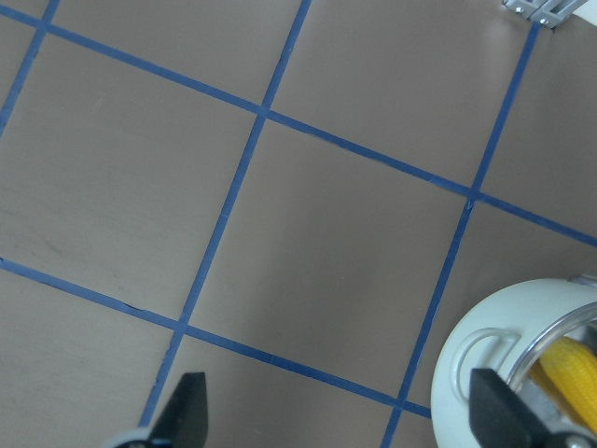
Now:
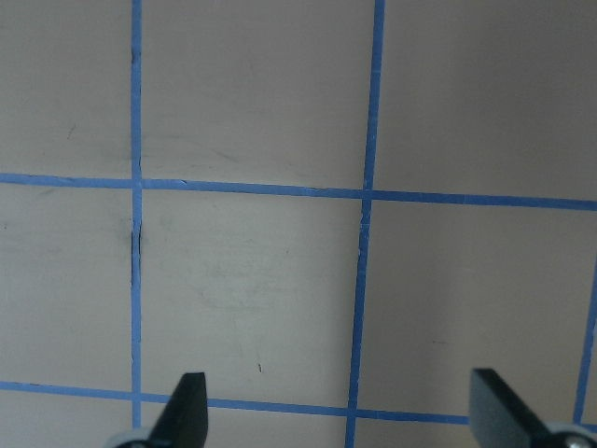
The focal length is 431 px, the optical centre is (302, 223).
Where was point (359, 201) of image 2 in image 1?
[171, 331]
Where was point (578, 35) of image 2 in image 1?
[407, 243]
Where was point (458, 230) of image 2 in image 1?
[257, 388]
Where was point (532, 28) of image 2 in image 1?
[370, 224]
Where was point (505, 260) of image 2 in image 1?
[293, 431]
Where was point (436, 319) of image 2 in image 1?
out of view
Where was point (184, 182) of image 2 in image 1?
[0, 259]
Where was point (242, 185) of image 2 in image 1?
[58, 280]
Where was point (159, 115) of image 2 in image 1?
[1, 187]
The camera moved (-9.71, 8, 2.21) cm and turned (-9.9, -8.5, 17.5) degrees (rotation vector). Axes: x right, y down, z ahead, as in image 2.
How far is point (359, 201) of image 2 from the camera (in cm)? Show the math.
Match in image 1: (171, 331)
Lens distortion: small
Without the rotation = (171, 331) rotated by (9.9, 8.5, -17.5) degrees = (265, 276)
Disparity in x = 265 - 359 = -94 px
Pixels from centre = 265 - 302 = -37 px
Depth = (focal length * move right - pixels from centre * move ahead) / disparity = (431 * (-9.71) - (-37) * 2.21) / (-94) = (-4185.01 - (-81.77)) / (-94) = -4103.24 / (-94) = 43.7 cm
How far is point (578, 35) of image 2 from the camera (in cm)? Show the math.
Match in image 1: (407, 243)
Lens distortion: small
Without the rotation = (407, 243) rotated by (9.9, 8.5, -17.5) degrees = (468, 123)
Disparity in x = 468 - 578 = -110 px
Pixels from centre = 468 - 302 = 166 px
Depth = (focal length * move right - pixels from centre * move ahead) / disparity = (431 * (-9.71) - 166 * 2.21) / (-110) = (-4185.01 - 366.86) / (-110) = -4551.87 / (-110) = 41.4 cm
